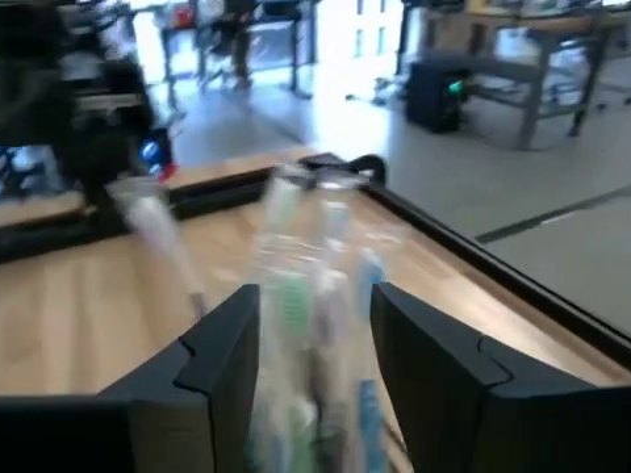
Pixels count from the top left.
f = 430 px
what is distance of point (538, 38) to the camera
(A) 2898 mm
(B) 1335 mm
A
So how much further back is point (543, 25) than point (296, 312), then?
(A) 831 mm
(B) 476 mm
(C) 1450 mm
(D) 2530 mm
D
From where this photo was taken, how far away is point (625, 70)?
(A) 9056 mm
(B) 4379 mm
B
How far back from the lens is point (471, 355)?
(A) 153 mm
(B) 71 mm
B
